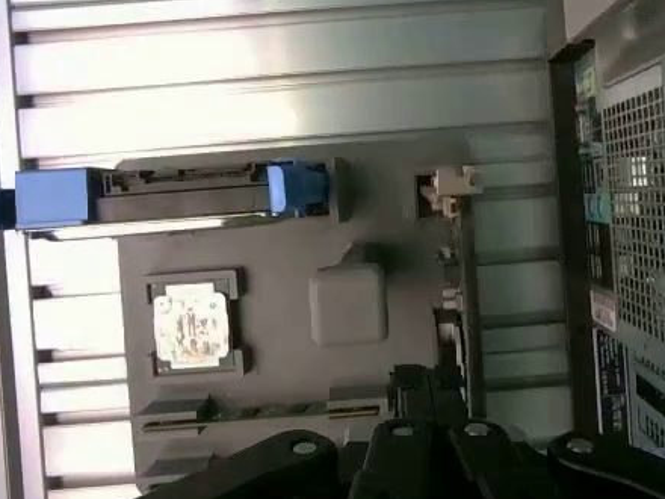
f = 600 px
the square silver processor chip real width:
4.3 centimetres
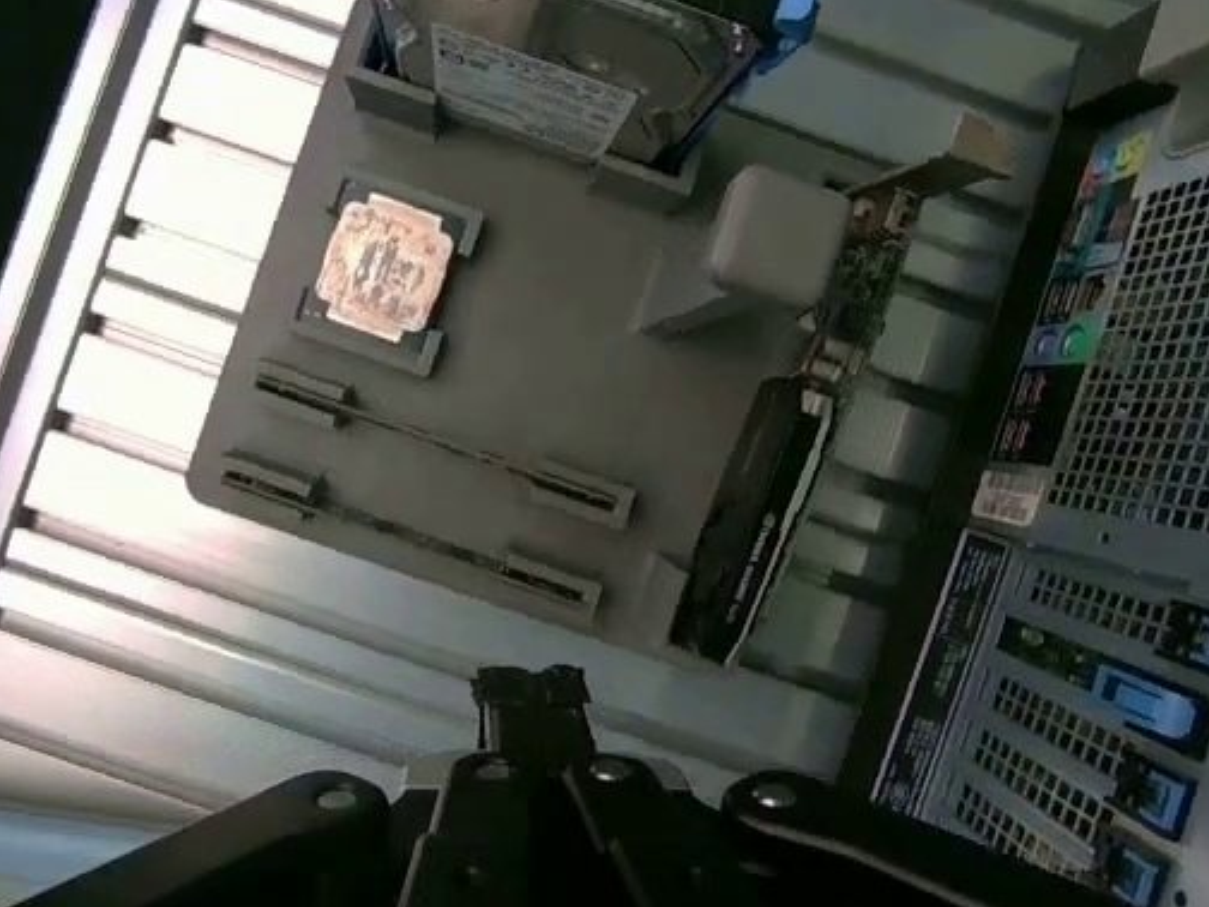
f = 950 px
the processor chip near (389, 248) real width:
4.4 centimetres
